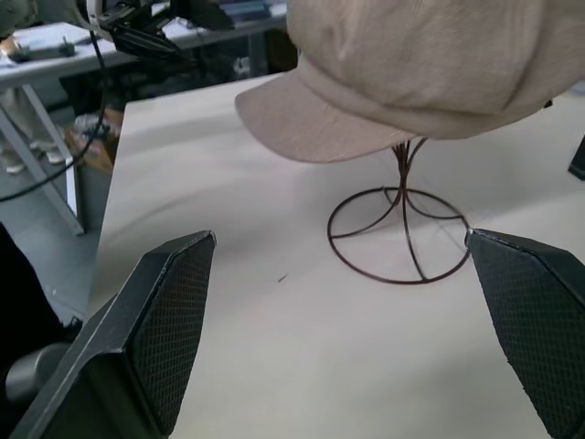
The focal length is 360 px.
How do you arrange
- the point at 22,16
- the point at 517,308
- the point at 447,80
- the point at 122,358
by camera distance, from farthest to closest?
the point at 22,16 → the point at 447,80 → the point at 517,308 → the point at 122,358

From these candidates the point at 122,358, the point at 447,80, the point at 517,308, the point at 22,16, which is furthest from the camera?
the point at 22,16

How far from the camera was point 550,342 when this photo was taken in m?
0.07

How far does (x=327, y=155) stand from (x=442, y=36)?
4.04 inches

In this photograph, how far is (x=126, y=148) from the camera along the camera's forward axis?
63.0 cm

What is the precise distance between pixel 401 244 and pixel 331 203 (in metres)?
0.10

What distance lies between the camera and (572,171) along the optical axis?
0.46 metres

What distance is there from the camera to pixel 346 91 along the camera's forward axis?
0.851 feet

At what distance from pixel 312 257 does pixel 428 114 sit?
199 mm

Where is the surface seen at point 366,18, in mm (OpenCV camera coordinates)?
(45, -116, 207)

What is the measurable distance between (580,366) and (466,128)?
0.21 metres

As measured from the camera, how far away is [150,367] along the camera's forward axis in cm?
6.2

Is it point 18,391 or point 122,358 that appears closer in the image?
point 122,358

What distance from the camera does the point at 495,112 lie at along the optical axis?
22.3 cm

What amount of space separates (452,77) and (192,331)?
205 mm

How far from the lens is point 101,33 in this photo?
34.7 centimetres

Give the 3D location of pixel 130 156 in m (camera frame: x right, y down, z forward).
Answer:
(-0.266, -0.105, 0.606)

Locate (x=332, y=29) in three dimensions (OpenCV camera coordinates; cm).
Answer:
(2.8, -12.1, 22.8)

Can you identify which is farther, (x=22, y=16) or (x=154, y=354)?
(x=22, y=16)

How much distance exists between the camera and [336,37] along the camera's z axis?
0.23 metres

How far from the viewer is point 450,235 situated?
39.5 centimetres

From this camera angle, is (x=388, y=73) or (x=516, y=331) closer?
(x=516, y=331)

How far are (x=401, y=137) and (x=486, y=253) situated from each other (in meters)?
0.17
